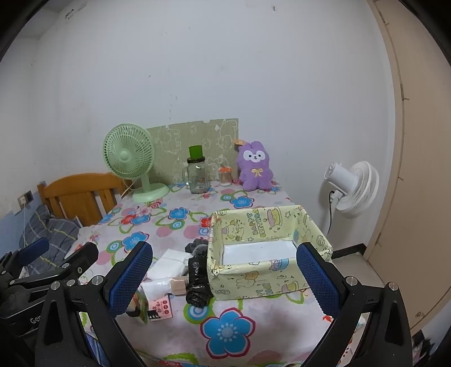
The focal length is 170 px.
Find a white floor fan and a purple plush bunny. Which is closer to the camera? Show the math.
White floor fan: pixel (357, 184), depth ≈ 61.2 cm
Purple plush bunny: pixel (252, 161), depth ≈ 67.9 cm
Comparison: 61.2 < 67.9
Answer: white floor fan
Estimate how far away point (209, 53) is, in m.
0.583
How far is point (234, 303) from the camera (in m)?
0.258
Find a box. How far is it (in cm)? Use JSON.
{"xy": [241, 226], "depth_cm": 36.6}
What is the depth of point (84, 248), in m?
0.108
